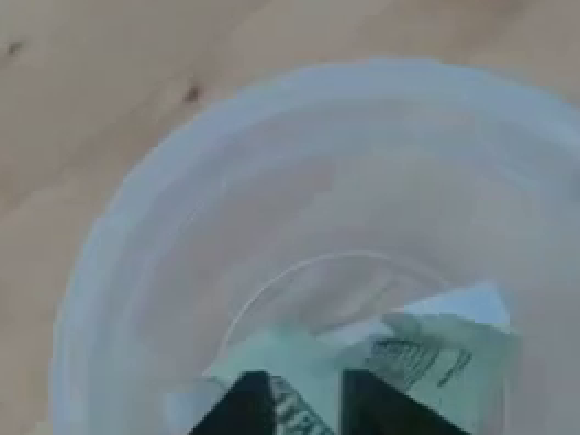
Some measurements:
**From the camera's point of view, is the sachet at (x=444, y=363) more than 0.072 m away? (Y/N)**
Y

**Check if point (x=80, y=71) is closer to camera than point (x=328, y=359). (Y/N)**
N

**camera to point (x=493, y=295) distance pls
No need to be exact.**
0.17 m

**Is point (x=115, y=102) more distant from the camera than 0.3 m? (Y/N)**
N

